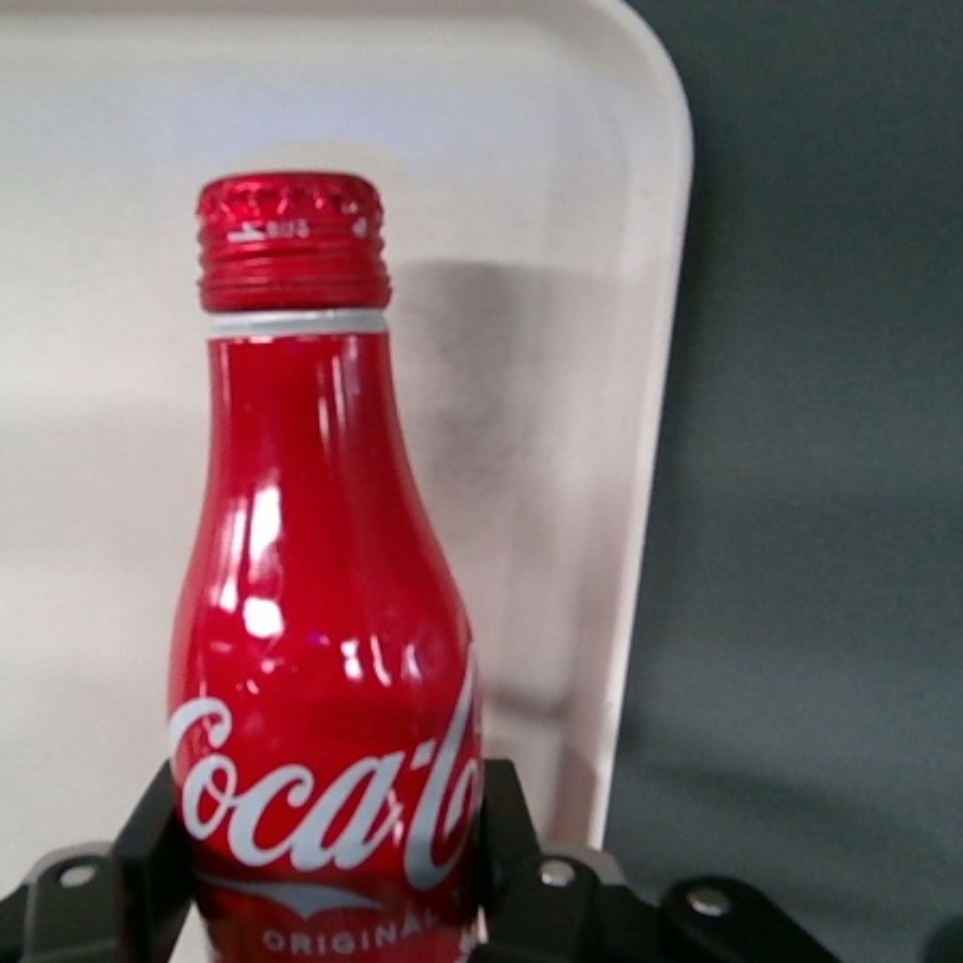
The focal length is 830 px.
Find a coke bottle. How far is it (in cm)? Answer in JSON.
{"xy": [322, 646], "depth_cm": 10.7}
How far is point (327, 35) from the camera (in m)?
0.17
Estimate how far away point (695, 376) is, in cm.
16.5
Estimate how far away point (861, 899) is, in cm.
17.2
